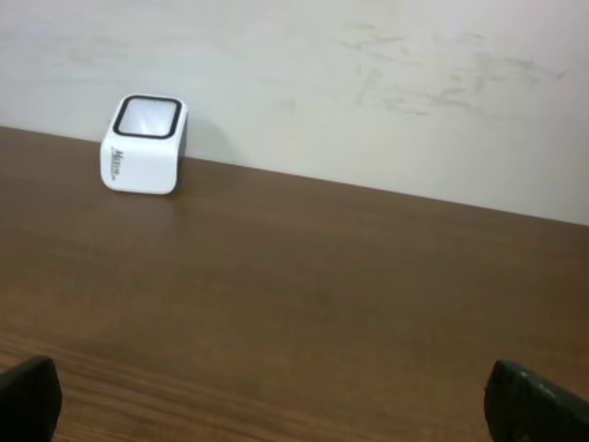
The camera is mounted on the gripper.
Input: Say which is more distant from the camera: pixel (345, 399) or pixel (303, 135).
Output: Pixel (303, 135)
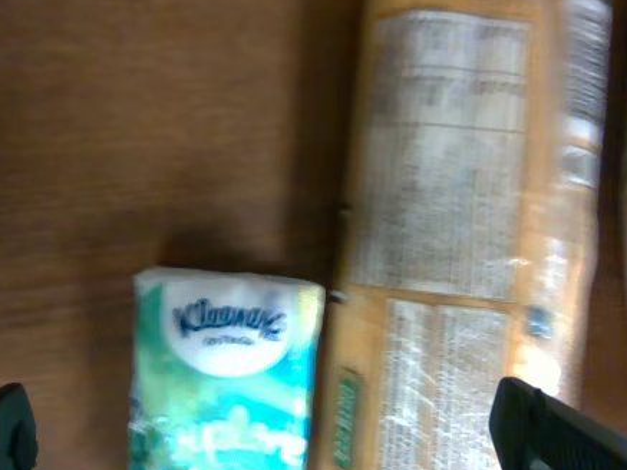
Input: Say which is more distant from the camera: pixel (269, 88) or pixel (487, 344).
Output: Pixel (269, 88)
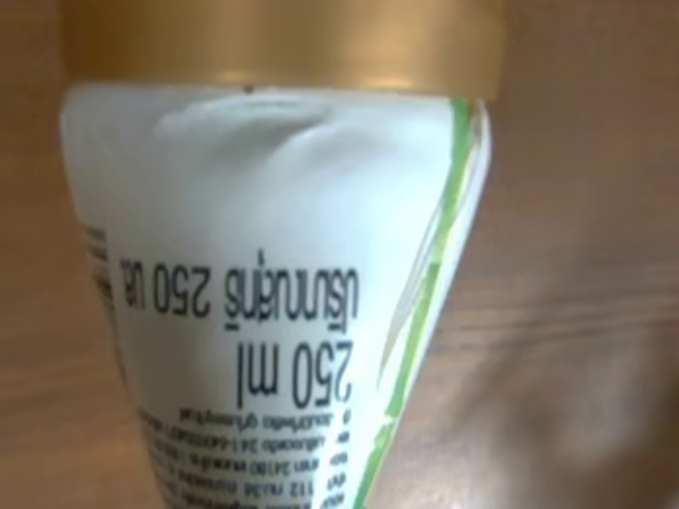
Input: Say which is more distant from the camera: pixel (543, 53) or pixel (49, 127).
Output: Pixel (543, 53)
